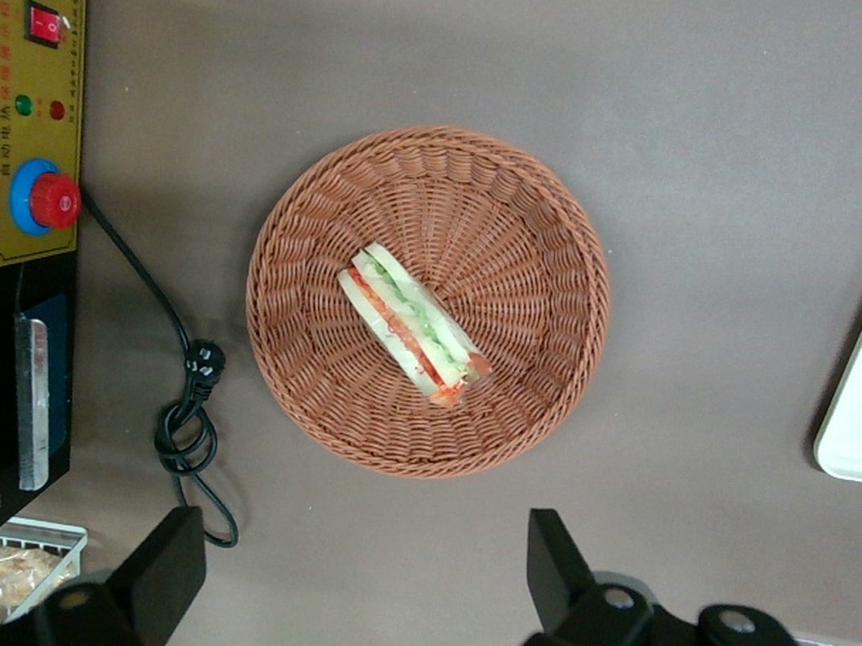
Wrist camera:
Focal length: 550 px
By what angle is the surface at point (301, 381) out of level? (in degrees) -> 60°
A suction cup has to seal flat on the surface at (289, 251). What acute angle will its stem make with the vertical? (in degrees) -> 61°
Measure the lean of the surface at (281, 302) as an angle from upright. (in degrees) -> 31°
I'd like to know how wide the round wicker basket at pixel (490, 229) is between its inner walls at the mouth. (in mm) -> 273 mm
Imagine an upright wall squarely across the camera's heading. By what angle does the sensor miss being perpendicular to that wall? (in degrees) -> 15°
